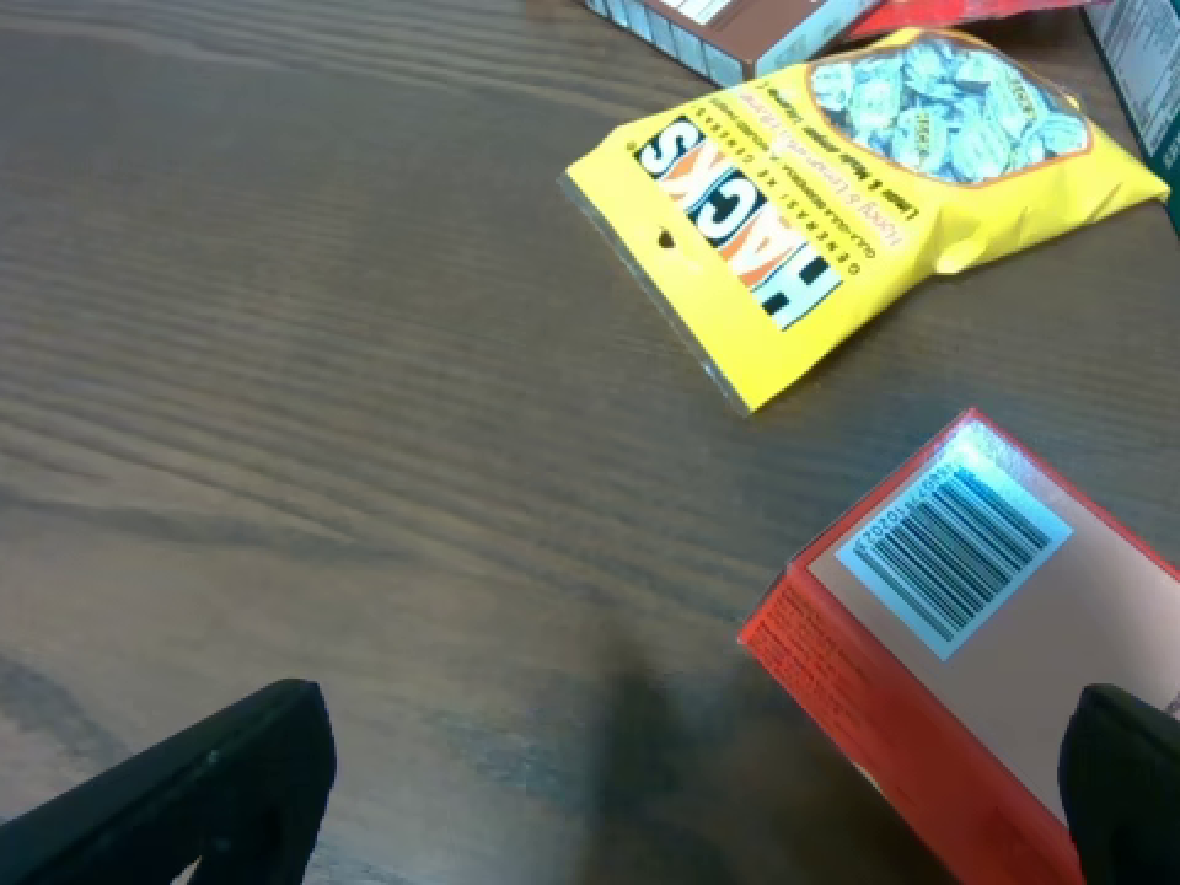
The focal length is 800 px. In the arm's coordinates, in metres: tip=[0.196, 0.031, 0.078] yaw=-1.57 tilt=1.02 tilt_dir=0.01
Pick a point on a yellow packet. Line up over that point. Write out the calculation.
Yellow packet: at (888, 163)
Spot straight below the gripper: (689, 823)
Error right in the image ≈ 0.058 m
Error up in the image ≈ 0.179 m
Image right, in the arm's axes = (cos(yaw), sin(yaw)) = (cos(-1.57), sin(-1.57)) = (0.001, -1.000)
Image up, in the arm's axes = (-sin(yaw), cos(yaw)) = (1.000, 0.001)
Move = error right × image right + error up × image up = 0.058 × (0.001, -1.000) + 0.179 × (1.000, 0.001) = (0.179, -0.058) m
New position = tip + move = (0.196, 0.031) + (0.179, -0.058) = (0.375, -0.027) m
Distance to move = √(0.179² + (-0.058)²) = 0.188 m
Lined up already (within 0.02 m)? 0.188 ≥ 0.02, so no
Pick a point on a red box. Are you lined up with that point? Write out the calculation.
Red box: at (974, 598)
Spot straight below the gripper: (689, 823)
Error right in the image ≈ 0.055 m
Error up in the image ≈ 0.035 m
Image right, in the arm's axes = (cos(yaw), sin(yaw)) = (cos(-1.57), sin(-1.57)) = (0.001, -1.000)
Image up, in the arm's axes = (-sin(yaw), cos(yaw)) = (1.000, 0.001)
Move = error right × image right + error up × image up = 0.055 × (0.001, -1.000) + 0.035 × (1.000, 0.001) = (0.035, -0.055) m
New position = tip + move = (0.196, 0.031) + (0.035, -0.055) = (0.231, -0.024) m
Distance to move = √(0.035² + (-0.055)²) = 0.065 m
Lined up (within 0.02 m)? 0.065 ≥ 0.02, so no
